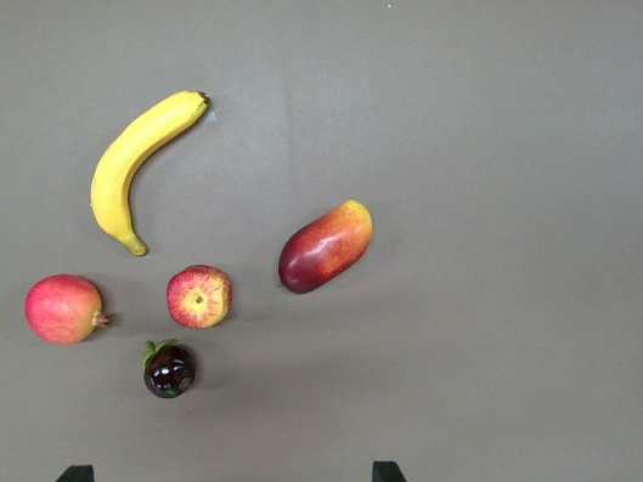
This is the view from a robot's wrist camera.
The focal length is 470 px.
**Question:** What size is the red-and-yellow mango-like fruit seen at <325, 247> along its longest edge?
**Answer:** 11.6cm

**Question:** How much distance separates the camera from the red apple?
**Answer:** 49.5cm

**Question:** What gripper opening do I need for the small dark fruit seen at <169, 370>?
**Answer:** 5.5cm

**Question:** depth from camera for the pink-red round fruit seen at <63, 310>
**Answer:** 49.0cm

